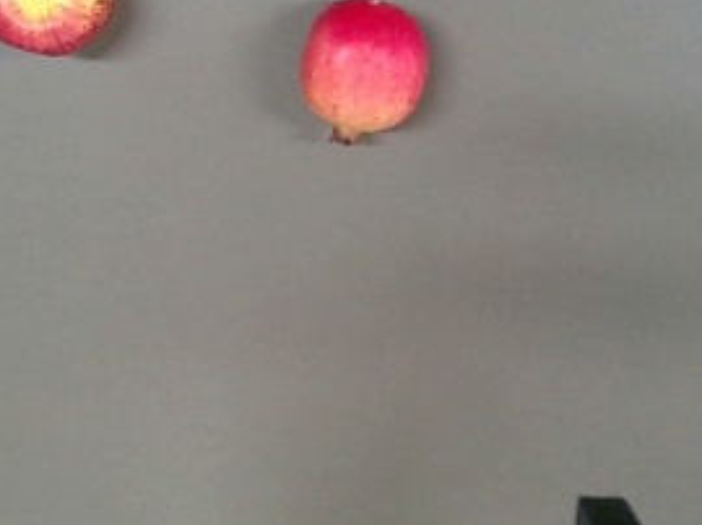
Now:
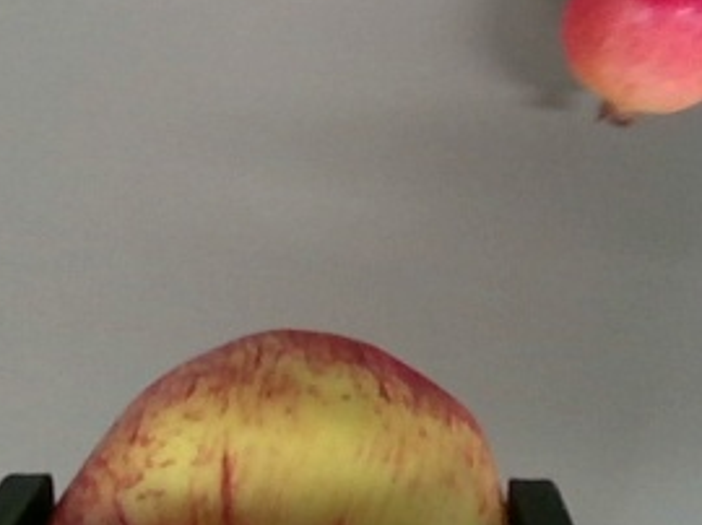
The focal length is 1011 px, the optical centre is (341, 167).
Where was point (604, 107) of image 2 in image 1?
[334, 132]
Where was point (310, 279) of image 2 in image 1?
[133, 284]
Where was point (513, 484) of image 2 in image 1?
on the gripper
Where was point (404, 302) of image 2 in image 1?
[208, 302]
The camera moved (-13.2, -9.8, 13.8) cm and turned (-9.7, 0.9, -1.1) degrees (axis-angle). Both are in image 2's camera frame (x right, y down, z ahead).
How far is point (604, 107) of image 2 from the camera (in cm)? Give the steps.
Same point in image 1: (334, 132)
Lens distortion: small
With the camera's turn undone = (334, 132) rotated by (9.7, -0.9, 1.1) degrees = (320, -42)
Shift in x = 320 - 604 = -284 px
Pixels from centre = 320 - 341 = -21 px
Depth = (focal length * move right - pixels from centre * move ahead) / shift = (1011 * (-13.2) - (-21) * 13.8) / (-284) = (-13345.2 - (-289.8)) / (-284) = -13055.4 / (-284) = 46.0 cm
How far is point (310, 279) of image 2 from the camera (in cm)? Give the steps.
Same point in image 1: (133, 284)
Lens distortion: small
With the camera's turn undone = (133, 284) rotated by (9.7, -0.9, 1.1) degrees = (117, 108)
Shift in x = 117 - 310 = -193 px
Pixels from centre = 117 - 341 = -224 px
Depth = (focal length * move right - pixels from centre * move ahead) / shift = (1011 * (-13.2) - (-224) * 13.8) / (-193) = (-13345.2 - (-3091.2)) / (-193) = -10254 / (-193) = 53.1 cm
